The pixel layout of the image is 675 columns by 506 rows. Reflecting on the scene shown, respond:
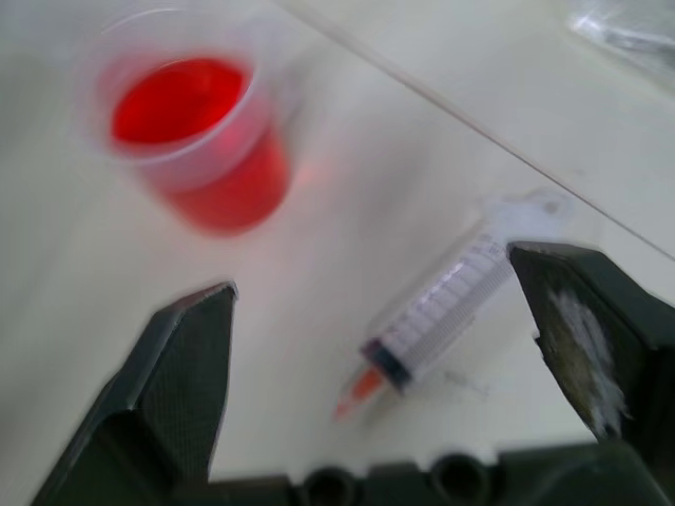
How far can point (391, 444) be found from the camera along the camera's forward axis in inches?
8.32

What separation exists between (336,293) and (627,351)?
18.0cm

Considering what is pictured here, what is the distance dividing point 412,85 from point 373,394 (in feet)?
0.678

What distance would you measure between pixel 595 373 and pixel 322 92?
0.260m

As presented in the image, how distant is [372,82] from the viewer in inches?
11.44

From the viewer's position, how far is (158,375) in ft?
0.211

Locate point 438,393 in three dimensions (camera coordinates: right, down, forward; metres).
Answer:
(0.055, 0.074, 0.218)

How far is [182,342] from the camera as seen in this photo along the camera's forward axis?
73 millimetres

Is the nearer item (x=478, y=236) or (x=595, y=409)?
(x=595, y=409)

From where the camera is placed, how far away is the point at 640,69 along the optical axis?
28.3 centimetres

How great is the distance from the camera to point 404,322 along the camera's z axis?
0.227 m

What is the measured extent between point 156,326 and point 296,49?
0.907 feet

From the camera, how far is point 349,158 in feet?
0.884

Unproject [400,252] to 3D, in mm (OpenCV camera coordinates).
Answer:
(40, 0, 246)

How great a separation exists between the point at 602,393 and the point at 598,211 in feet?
0.753

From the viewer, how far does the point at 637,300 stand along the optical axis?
0.064m

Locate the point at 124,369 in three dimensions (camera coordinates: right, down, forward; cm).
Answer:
(-3.2, 1.8, 6.5)

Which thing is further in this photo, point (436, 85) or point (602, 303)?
point (436, 85)

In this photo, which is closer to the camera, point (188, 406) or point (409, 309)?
point (188, 406)

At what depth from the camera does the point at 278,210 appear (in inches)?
10.24
